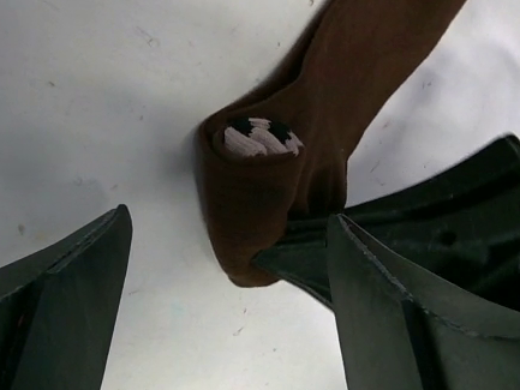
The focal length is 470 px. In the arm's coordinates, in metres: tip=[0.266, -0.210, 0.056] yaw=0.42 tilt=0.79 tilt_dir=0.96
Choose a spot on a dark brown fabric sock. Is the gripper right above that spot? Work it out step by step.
Dark brown fabric sock: pixel (390, 12)
Going straight down, the gripper lands at: (150, 165)
Offset right in the image ≈ 0.131 m
Offset up in the image ≈ 0.043 m
Image right, in the arm's axes = (cos(yaw), sin(yaw)) = (cos(0.42), sin(0.42)) = (0.913, 0.408)
Image up, in the arm's axes = (-sin(yaw), cos(yaw)) = (-0.408, 0.913)
Move = offset right · image right + offset up · image up = 0.131 · (0.913, 0.408) + 0.043 · (-0.408, 0.913) = (0.102, 0.093) m
Goal = tip + move = (0.266, -0.210) + (0.102, 0.093) = (0.368, -0.117) m
Distance to move = √(0.102² + 0.093²) = 0.138 m
Lined up (within 0.02 m)? 0.138 ≥ 0.02, so no
